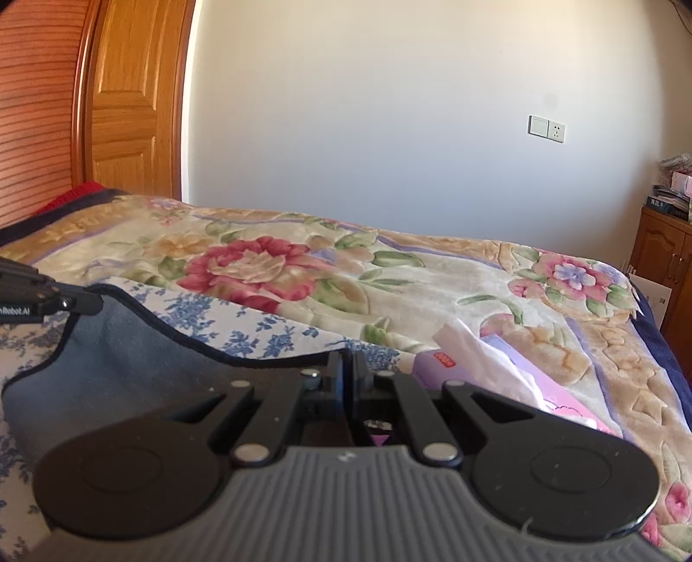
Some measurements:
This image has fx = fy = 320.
**Question:** Which one's further back, the spot at (164, 414) or the spot at (428, 151)? Return JSON.
**Answer:** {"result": "spot at (428, 151)"}

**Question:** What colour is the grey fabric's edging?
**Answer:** The edging is black.

**Question:** How far is the pink tissue box @ (519, 385) from the spot at (428, 151)? I need it in mm. Return JSON.
**Answer:** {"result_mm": 1311}

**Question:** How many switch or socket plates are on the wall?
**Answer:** There are two plates on the wall.

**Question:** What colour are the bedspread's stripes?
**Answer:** It's floral, not striped.

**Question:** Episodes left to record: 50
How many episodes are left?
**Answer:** There are 50 episodes left to record.

**Question:** If I'm looking through this camera, how far away is the pink tissue box @ (519, 385)? I need it in mm. Return JSON.
**Answer:** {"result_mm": 151}

